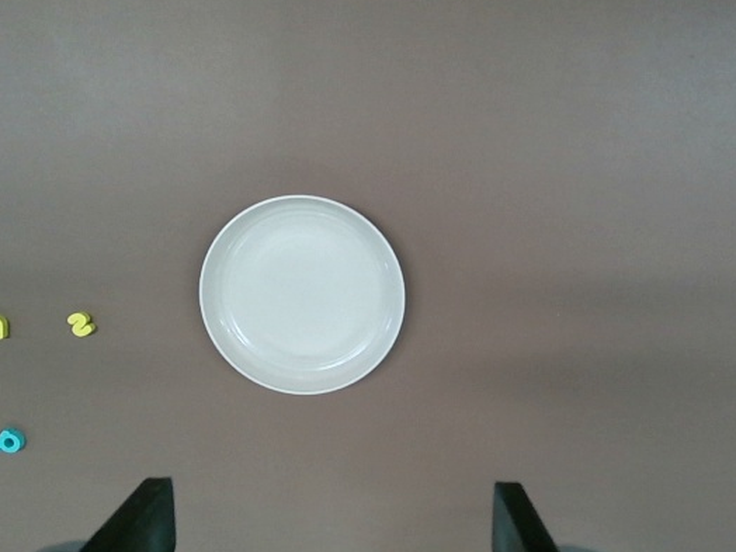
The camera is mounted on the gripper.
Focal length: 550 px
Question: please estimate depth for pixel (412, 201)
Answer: 0.528 m

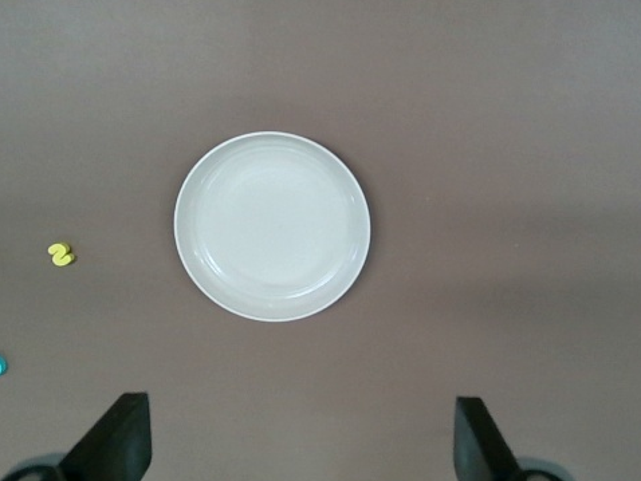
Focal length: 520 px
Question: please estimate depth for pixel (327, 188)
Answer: 0.528 m

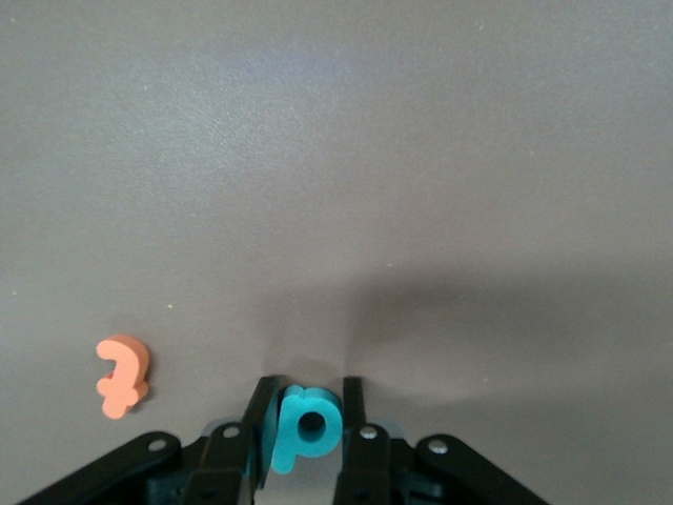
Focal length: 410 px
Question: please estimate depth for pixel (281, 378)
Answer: 0.163 m

